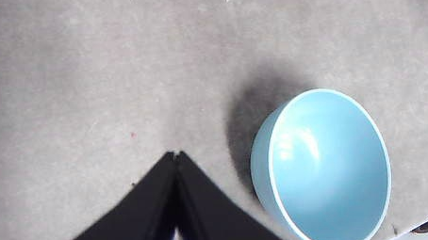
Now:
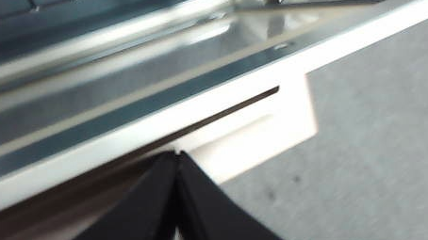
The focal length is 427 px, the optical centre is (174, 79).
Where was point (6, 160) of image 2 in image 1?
out of view
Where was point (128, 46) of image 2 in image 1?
out of view
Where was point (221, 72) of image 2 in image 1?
out of view
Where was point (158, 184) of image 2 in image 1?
on the gripper
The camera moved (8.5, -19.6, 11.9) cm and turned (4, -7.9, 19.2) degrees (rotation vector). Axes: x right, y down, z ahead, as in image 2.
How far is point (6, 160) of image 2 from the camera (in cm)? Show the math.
Same point in image 1: out of view, so can't triangulate
Depth by eye: about 11.2 cm
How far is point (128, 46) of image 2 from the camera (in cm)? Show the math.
Same point in image 1: out of view, so can't triangulate
Depth by eye: about 25.4 cm
